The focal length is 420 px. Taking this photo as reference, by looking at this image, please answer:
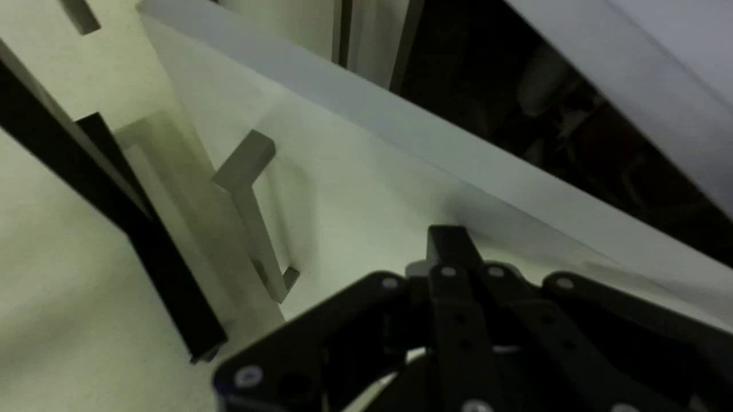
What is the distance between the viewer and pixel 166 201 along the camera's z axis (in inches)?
40.92

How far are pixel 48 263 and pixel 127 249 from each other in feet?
0.53

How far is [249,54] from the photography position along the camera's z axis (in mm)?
165

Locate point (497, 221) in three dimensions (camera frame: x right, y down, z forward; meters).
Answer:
(0.046, 0.005, 0.152)

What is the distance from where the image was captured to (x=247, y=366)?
88mm

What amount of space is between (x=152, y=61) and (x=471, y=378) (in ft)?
4.42

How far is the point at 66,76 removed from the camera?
113.3cm

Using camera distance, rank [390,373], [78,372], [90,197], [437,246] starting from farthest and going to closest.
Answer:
[78,372], [90,197], [437,246], [390,373]

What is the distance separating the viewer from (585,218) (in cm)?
14.1

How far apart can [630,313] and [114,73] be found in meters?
1.36

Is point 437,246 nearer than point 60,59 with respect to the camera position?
Yes

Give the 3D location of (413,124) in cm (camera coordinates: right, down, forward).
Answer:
(1.6, -3.1, 15.5)

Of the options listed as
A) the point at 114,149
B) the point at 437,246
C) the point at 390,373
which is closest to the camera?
the point at 390,373

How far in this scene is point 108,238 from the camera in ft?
3.21

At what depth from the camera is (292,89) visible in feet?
0.52

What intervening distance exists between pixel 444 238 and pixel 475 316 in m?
0.06

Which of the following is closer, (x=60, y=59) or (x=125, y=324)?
(x=125, y=324)

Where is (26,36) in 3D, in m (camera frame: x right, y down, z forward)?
(-0.951, -0.476, 1.165)

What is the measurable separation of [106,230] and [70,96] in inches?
16.06

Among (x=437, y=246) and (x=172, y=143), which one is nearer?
(x=437, y=246)

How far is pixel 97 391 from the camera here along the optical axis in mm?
860

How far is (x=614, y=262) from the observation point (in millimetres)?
136

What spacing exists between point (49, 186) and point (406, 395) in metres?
1.21
